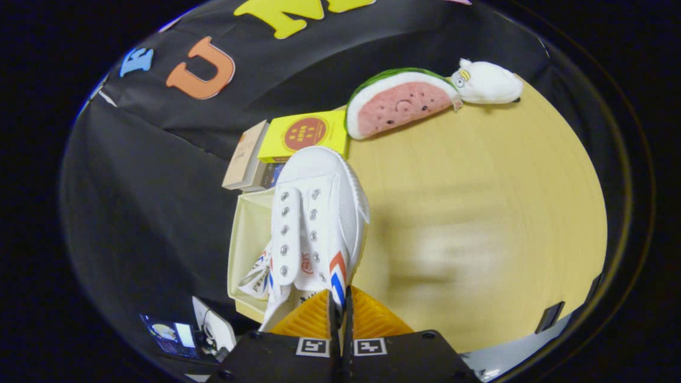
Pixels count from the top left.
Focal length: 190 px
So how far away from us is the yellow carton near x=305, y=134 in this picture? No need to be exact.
around 52cm
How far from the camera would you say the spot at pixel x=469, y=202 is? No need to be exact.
around 30cm
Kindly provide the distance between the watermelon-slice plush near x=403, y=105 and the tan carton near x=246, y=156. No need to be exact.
around 51cm
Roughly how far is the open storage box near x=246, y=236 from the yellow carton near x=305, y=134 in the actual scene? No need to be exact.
around 35cm
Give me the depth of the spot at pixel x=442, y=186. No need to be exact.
around 35cm
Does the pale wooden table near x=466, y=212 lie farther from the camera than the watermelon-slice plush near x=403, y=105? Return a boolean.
false
